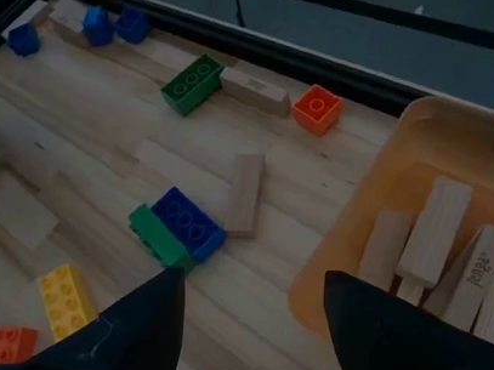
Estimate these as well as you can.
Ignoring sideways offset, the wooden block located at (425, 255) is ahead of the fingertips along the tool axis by 13.5 centimeters.
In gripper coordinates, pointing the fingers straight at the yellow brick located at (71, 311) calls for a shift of 13.8 centimeters to the left and 13.4 centimeters down.
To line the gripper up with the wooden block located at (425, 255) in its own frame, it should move 12.1 centimeters to the right and 5.8 centimeters down.
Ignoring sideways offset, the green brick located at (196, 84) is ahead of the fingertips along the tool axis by 32.8 centimeters.
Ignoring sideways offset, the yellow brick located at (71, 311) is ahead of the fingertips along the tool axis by 18.3 centimeters.
